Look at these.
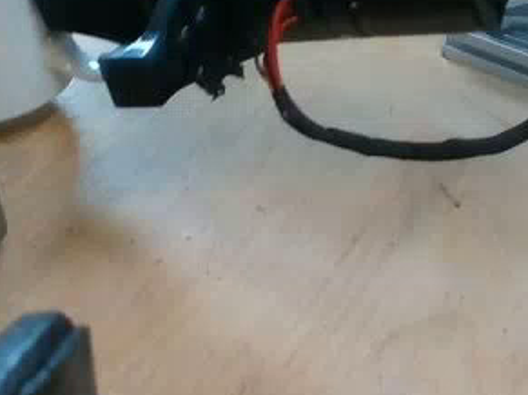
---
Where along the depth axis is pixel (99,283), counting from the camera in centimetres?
44.3 centimeters

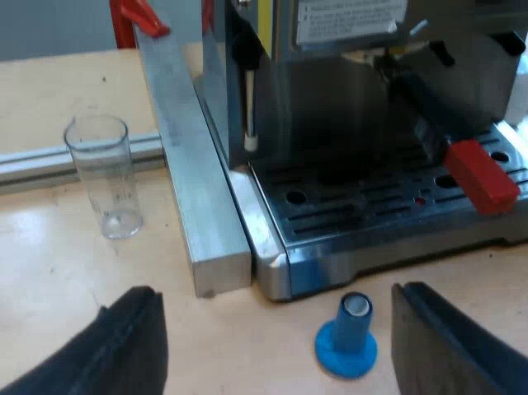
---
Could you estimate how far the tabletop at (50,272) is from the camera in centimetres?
46.7 centimeters

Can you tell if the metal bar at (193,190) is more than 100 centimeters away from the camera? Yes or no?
no

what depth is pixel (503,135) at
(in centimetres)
54.5 centimeters

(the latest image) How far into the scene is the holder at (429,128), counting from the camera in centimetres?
31.5 centimeters

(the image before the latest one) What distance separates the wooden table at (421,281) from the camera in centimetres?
47.4 centimeters

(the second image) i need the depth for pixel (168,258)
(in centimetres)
48.2 centimeters

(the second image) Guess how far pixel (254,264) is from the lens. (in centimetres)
43.9 centimeters

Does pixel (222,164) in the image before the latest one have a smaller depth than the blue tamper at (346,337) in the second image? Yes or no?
no

